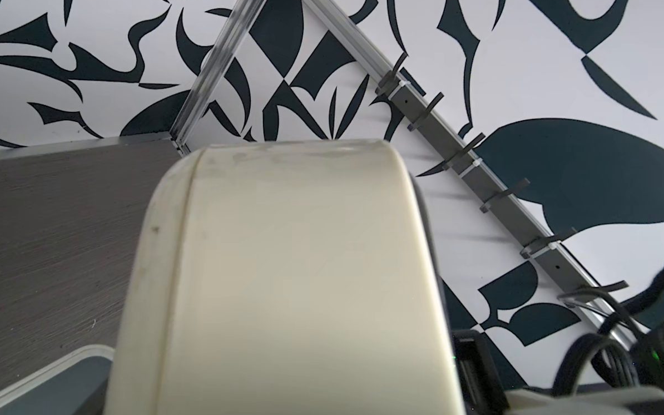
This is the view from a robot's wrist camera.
(1) Which of the spot at [165, 79] and the spot at [484, 407] is at the front, depth-wise? Format: JSON
Solution: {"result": "spot at [484, 407]"}
(2) Give me the direct distance from the spot at [484, 407] to the spot at [17, 112]. Answer in millimetres. Format: JSON
Solution: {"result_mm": 738}
(3) the spot at [129, 106] further than 1600 mm from cam
Format: JSON
Solution: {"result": false}
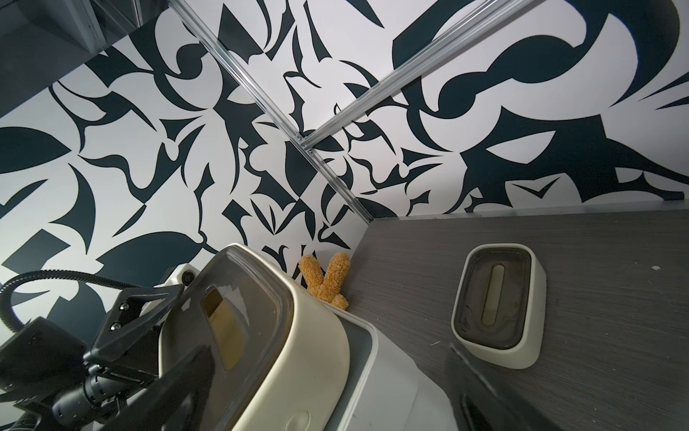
(4) Which of the spot at [597, 160] and the spot at [214, 138] is at the front, depth-wise? Format: JSON
Solution: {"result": "spot at [597, 160]"}
(5) Give me the direct distance from the spot at [188, 302] to the spot at [562, 300]. Answer in millimetres. Format: JSON
Solution: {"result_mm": 573}
(6) the spot at [562, 300] further than 700 mm from cam
Format: JSON
Solution: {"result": false}
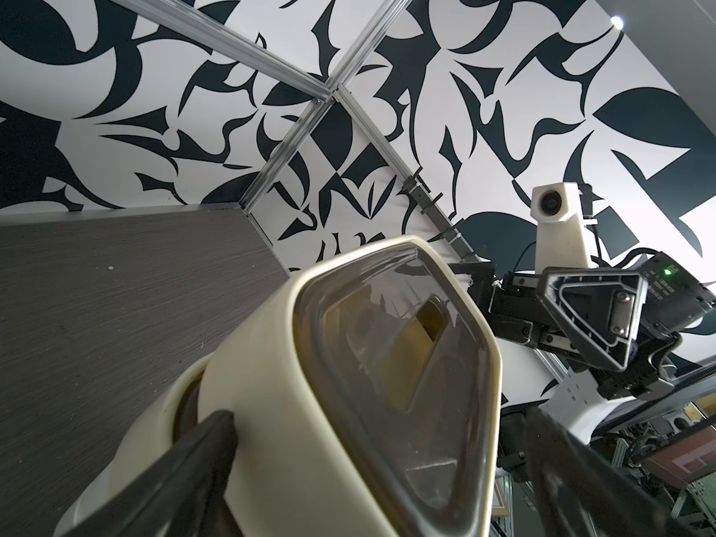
(7) Which of the spot at [709, 240] and the spot at [290, 467] is at the front, depth-wise? Format: JSON
Solution: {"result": "spot at [290, 467]"}
(8) Give me the direct distance from the spot at [710, 143] to the spot at [614, 385]. Answer in millimetres. Format: JSON
Solution: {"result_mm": 547}
(9) the spot at [614, 385] further than 700 mm from cam
Format: JSON
Solution: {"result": false}
